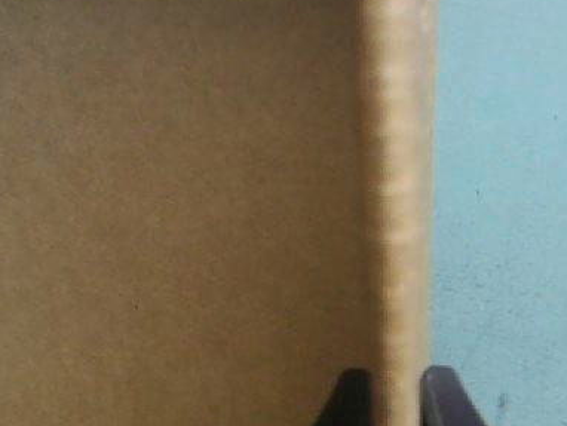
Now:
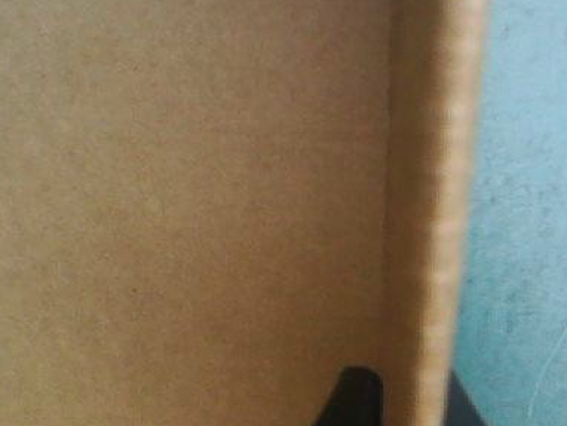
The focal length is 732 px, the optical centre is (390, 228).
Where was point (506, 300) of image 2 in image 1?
hidden
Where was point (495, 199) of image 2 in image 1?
hidden
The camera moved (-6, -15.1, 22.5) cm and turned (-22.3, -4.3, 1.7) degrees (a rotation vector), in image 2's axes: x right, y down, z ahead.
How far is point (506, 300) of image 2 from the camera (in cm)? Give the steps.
In image 1: hidden, so can't triangulate
Depth by eye ≈ 23.8 cm
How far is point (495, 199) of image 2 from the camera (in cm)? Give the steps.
In image 1: hidden, so can't triangulate
Depth by eye ≈ 24.0 cm
